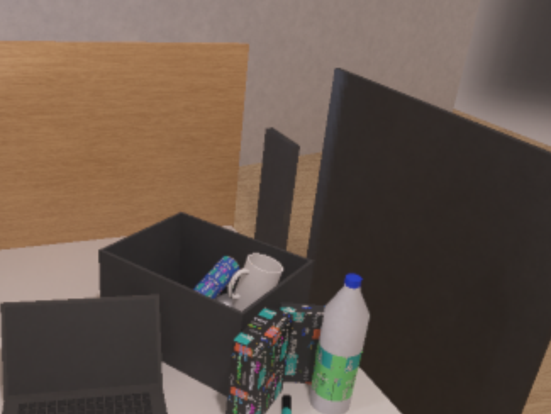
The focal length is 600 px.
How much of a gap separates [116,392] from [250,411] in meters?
0.290

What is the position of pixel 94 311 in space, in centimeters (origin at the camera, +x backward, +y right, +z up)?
(-123.0, -38.2, -22.0)

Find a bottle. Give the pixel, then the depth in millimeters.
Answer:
(339, 350), 1191 millimeters

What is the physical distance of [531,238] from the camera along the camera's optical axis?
138.2 centimetres

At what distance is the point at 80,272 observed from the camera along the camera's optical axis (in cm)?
167.2

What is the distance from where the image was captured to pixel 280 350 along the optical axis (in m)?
1.215

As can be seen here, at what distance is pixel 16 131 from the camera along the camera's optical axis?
1.631 metres

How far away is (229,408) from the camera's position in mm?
1183

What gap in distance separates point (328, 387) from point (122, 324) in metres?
0.448

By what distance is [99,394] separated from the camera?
1209mm

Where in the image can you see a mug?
[255,280]

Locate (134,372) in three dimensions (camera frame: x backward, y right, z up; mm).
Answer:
(-1240, -299, -352)

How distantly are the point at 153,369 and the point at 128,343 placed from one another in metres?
0.078

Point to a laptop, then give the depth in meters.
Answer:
(82, 391), 1.204 meters

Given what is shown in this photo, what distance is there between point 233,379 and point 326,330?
20.9 cm

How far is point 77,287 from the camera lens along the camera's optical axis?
5.237 ft

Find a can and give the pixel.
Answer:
[217, 277]

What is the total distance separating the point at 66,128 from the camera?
1.691m
